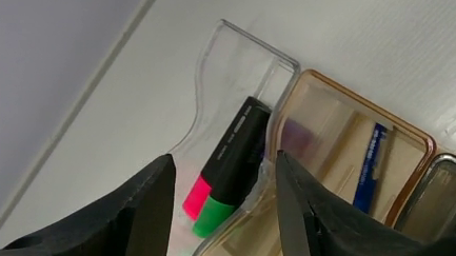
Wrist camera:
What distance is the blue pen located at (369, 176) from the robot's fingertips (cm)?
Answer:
13.0
